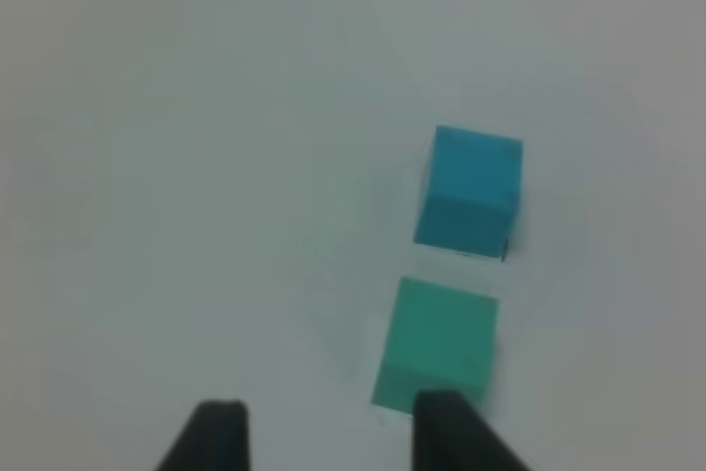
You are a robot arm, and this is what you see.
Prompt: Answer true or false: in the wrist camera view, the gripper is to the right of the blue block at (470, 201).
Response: False

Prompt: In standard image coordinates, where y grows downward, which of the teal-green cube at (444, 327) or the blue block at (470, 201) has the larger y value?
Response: The teal-green cube

